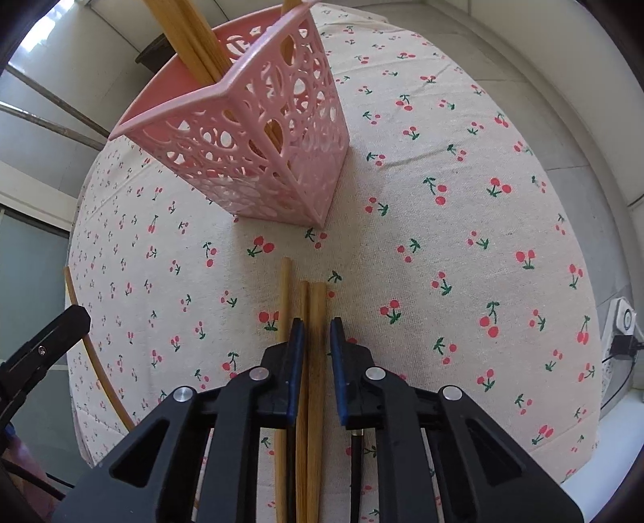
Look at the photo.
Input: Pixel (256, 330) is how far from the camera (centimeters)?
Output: 14.0 centimeters
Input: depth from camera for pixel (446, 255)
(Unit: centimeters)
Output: 11.8 centimeters
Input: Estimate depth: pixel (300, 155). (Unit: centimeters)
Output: 9.4 centimeters
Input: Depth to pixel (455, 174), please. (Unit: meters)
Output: 0.124 meters
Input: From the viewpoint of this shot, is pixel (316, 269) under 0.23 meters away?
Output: yes
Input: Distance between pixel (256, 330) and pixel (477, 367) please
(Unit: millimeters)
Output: 125 millimeters
